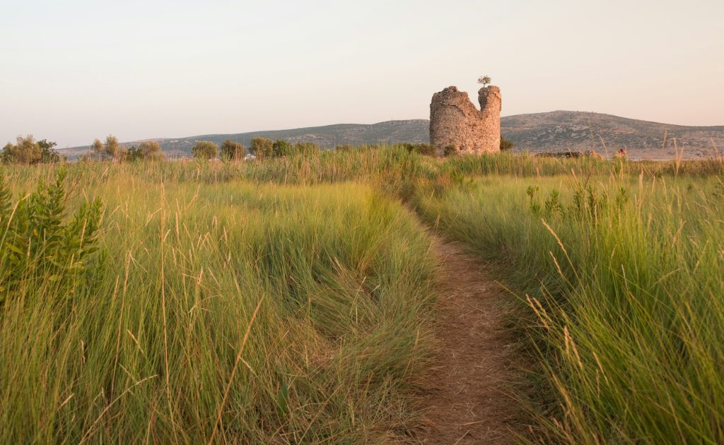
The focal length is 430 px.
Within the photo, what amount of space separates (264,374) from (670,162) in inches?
483

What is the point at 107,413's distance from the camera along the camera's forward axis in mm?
1365

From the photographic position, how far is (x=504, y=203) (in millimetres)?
5348

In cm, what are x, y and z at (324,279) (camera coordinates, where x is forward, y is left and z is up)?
(301, 26, -39)

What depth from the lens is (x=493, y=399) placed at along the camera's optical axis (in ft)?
6.64

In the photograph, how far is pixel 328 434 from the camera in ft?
5.34

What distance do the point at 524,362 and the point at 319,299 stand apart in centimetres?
121

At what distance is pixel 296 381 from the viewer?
188 cm

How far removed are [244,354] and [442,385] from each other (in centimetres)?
100

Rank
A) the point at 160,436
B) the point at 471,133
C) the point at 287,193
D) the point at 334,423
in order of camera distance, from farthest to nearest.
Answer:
1. the point at 471,133
2. the point at 287,193
3. the point at 334,423
4. the point at 160,436

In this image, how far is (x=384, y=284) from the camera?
120 inches

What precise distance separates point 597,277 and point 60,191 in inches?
98.0

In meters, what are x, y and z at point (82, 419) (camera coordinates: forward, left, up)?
(1.34, 0.86, -0.60)

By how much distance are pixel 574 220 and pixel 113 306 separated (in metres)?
2.99

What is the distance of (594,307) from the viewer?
1845 mm

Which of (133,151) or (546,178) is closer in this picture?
(546,178)

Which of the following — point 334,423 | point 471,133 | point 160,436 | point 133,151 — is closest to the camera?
point 160,436

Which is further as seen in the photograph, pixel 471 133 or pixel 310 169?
pixel 471 133

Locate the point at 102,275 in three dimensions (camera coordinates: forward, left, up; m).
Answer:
(1.92, 1.15, -0.24)

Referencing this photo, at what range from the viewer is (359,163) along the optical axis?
902 centimetres

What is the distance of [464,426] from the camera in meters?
1.83

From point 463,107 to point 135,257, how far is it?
102ft
